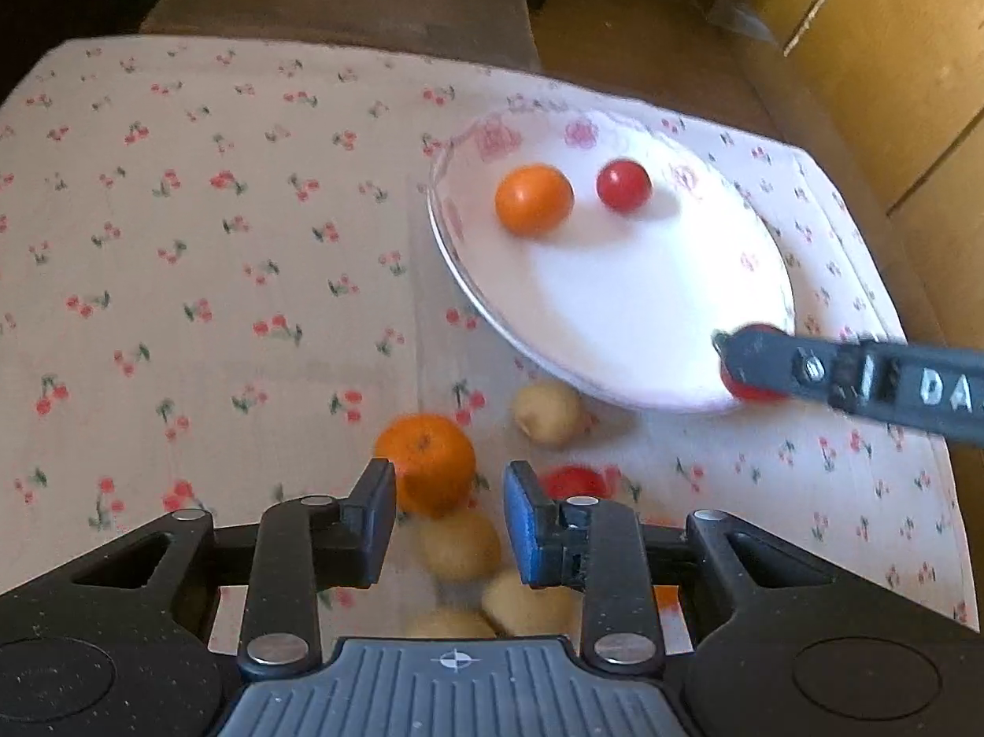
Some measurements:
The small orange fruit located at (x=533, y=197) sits 25.8 cm from the camera.
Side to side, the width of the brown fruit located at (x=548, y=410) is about 2.6 cm.
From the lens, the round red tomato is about 28.8 cm away.
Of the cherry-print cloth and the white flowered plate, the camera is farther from the white flowered plate.
